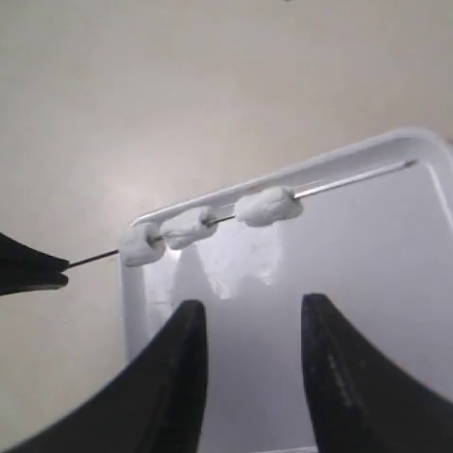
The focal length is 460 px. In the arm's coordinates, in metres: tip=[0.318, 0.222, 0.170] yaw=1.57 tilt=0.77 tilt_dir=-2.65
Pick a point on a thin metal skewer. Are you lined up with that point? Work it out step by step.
Thin metal skewer: at (389, 169)
Where the gripper would land if lowered straight down: (373, 348)
Error right in the picture ~ 0.018 m
Error up in the picture ~ 0.113 m
Picture right, in the arm's axes = (cos(yaw), sin(yaw)) = (cos(1.57), sin(1.57)) = (0.001, 1.000)
Picture up, in the arm's axes = (-sin(yaw), cos(yaw)) = (-1.000, 0.001)
Move = error right * picture right + error up * picture up = 0.018 * (0.001, 1.000) + 0.113 * (-1.000, 0.001) = (-0.113, 0.018) m
Target = tip + move = (0.318, 0.222) + (-0.113, 0.018) = (0.205, 0.240) m
Length of the move = sqrt((-0.113)**2 + 0.018**2) = 0.114 m
Lined up (within 0.02 m)? 0.114 >= 0.02, so no
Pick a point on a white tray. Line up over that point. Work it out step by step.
White tray: at (397, 245)
Where the gripper would land if lowered straight down: (373, 348)
Error right in the picture ~ 0.019 m
Error up in the picture ~ 0.061 m
Picture right, in the arm's axes = (cos(yaw), sin(yaw)) = (cos(1.57), sin(1.57)) = (0.001, 1.000)
Picture up, in the arm's axes = (-sin(yaw), cos(yaw)) = (-1.000, 0.001)
Move = error right * picture right + error up * picture up = 0.019 * (0.001, 1.000) + 0.061 * (-1.000, 0.001) = (-0.061, 0.019) m
Target = tip + move = (0.318, 0.222) + (-0.061, 0.019) = (0.257, 0.241) m
Length of the move = sqrt((-0.061)**2 + 0.019**2) = 0.064 m
Lined up to begin with (within 0.02 m)? 0.064 >= 0.02, so no
